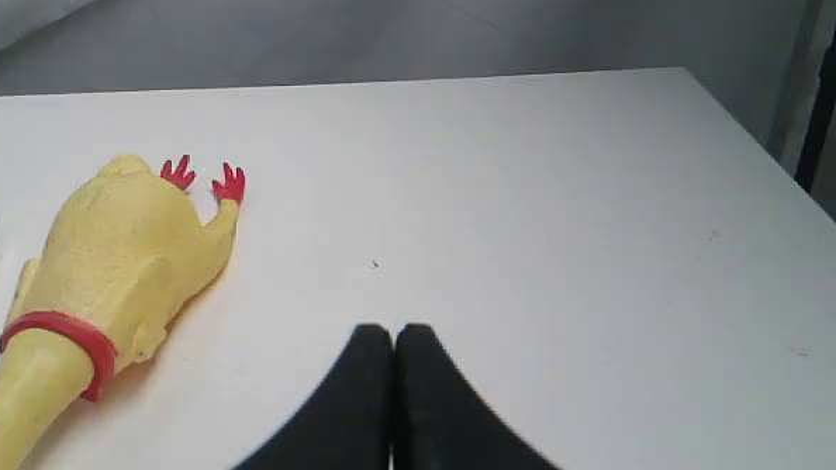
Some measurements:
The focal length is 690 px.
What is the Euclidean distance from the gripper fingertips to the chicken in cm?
26.8
